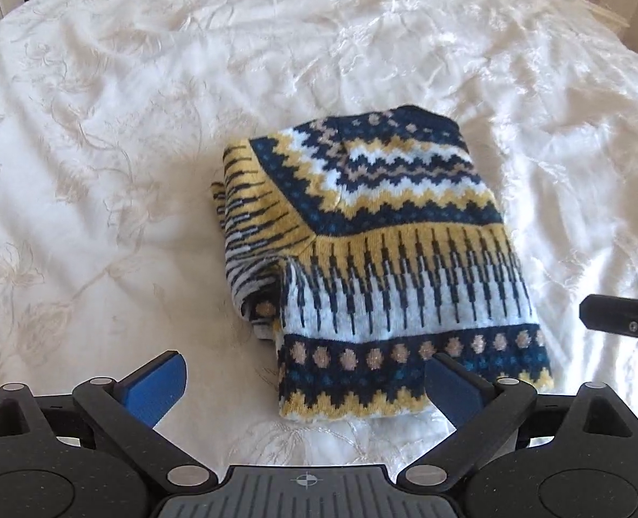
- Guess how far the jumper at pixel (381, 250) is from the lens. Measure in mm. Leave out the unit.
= 281
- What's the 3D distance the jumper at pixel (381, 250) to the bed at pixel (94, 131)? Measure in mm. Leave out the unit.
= 324
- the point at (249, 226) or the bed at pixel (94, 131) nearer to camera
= point at (249, 226)
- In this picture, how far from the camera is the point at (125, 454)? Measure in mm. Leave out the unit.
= 64
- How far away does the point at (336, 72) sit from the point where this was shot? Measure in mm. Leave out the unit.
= 463
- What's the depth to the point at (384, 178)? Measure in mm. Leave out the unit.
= 318
